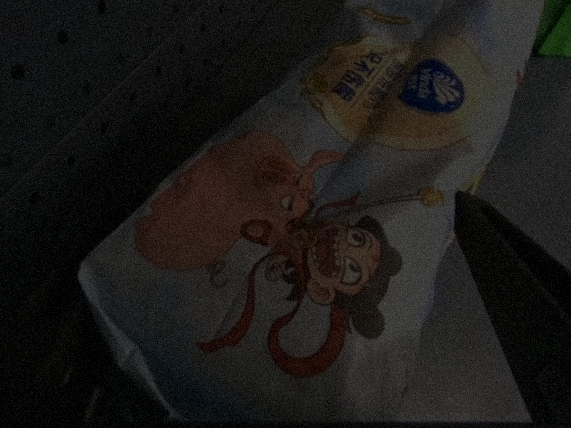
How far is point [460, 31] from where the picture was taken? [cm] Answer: Roughly 13.3 cm.
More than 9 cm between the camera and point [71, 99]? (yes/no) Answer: Yes.
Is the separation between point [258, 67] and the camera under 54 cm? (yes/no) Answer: Yes.
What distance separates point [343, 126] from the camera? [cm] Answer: Roughly 11.5 cm.
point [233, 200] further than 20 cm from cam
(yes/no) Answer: No.
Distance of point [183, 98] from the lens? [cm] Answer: Roughly 26.4 cm.
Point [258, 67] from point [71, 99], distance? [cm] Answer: Roughly 14.9 cm.
